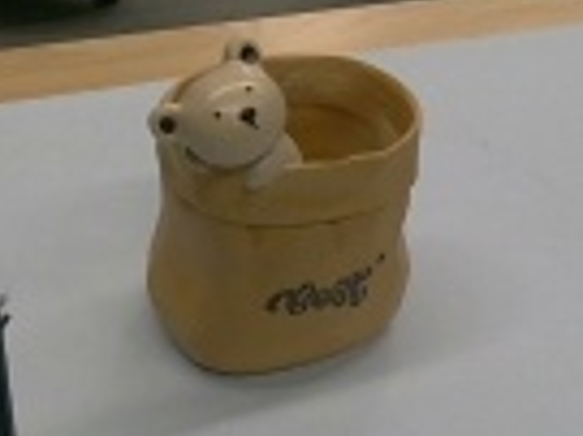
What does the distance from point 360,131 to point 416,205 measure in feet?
0.253

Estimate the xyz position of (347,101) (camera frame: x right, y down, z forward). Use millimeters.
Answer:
(19, -38, 307)

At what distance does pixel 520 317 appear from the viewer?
322 mm

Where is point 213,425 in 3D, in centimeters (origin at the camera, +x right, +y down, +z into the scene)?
(-2.3, 6.2, 27.7)

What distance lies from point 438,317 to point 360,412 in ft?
0.177

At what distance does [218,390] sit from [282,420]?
0.024 meters

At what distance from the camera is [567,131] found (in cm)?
42.8

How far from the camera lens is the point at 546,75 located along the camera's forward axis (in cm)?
47.3

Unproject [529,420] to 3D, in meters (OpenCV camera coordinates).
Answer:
(0.073, 0.063, 0.282)

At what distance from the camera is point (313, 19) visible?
559mm

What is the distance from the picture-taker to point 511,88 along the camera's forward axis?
459mm

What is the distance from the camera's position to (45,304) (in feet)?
1.049

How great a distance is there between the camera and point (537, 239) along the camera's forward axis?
35.8 centimetres

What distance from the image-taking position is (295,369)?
0.975 ft

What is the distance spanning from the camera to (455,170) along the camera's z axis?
0.396 meters
